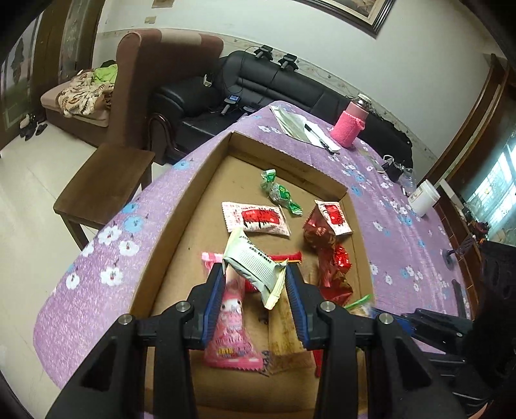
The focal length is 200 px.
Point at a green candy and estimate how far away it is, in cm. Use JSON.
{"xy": [278, 194], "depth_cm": 23.8}
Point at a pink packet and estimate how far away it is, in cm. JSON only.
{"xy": [230, 348], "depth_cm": 10.5}
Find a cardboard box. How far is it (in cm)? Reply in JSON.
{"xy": [228, 175], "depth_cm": 24.7}
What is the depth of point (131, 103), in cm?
85.2
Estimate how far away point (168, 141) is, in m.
1.138
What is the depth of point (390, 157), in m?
1.280
